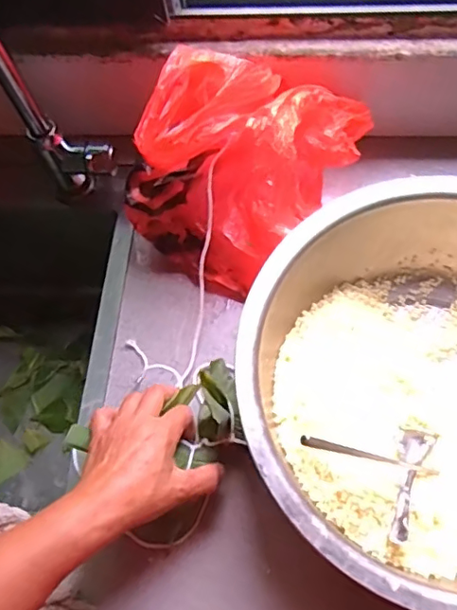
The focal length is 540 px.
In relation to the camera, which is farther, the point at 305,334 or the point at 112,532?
the point at 305,334

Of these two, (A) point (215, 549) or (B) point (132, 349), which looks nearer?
(A) point (215, 549)

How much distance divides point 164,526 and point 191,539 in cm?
2.8

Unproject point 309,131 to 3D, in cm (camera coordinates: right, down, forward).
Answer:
(8.5, -18.0, 55.7)

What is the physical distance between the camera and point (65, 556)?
0.38m

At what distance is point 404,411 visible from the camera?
0.51 m

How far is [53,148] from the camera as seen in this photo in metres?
0.60

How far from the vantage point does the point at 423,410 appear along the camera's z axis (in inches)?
20.15

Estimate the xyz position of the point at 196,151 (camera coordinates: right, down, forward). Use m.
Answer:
(-0.029, -0.142, 0.501)

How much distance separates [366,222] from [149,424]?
0.908 ft

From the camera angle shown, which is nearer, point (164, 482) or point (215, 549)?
point (164, 482)

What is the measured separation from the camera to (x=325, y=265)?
1.755 ft

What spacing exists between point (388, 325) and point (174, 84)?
0.32 m

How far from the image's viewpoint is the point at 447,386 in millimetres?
525

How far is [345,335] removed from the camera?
535 millimetres

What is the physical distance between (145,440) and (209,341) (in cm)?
15.6

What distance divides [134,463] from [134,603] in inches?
5.67

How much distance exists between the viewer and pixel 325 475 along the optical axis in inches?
17.18

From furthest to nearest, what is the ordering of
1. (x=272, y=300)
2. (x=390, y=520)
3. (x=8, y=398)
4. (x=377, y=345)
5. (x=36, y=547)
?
(x=8, y=398)
(x=377, y=345)
(x=272, y=300)
(x=390, y=520)
(x=36, y=547)

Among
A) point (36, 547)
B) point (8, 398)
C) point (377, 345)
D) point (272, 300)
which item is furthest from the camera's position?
point (8, 398)

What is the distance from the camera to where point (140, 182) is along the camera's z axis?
59.4cm

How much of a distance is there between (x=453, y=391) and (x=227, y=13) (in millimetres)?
453

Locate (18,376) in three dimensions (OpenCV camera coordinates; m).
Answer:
(-0.299, 0.102, 0.792)
